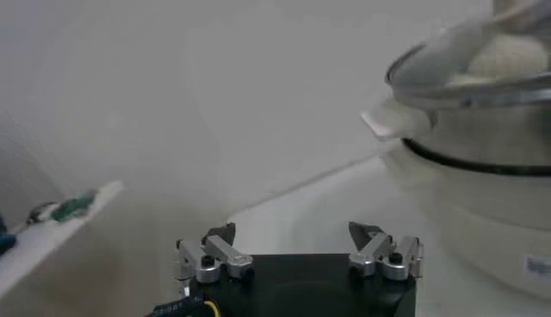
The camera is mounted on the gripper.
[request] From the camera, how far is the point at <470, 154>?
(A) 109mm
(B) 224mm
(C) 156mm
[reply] (B)
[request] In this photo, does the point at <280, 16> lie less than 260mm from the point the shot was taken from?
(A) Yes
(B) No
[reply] (B)
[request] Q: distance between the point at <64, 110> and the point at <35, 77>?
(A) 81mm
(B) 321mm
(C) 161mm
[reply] (A)
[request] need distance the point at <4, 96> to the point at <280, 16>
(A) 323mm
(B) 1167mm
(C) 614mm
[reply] (C)
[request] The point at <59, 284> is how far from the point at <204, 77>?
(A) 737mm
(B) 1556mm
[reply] (A)
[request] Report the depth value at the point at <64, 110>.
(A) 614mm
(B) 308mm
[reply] (A)
